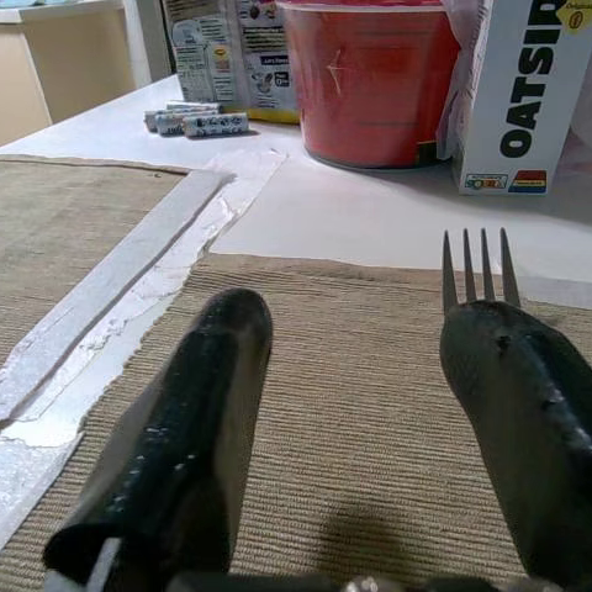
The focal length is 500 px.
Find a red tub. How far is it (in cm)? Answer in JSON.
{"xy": [371, 62], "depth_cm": 25.3}
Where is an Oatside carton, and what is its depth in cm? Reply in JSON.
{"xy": [533, 46], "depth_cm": 21.1}
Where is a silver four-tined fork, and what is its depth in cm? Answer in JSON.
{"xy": [448, 271], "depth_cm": 19.0}
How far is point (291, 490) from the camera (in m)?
0.111
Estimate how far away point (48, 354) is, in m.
0.153
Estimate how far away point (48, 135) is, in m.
0.358
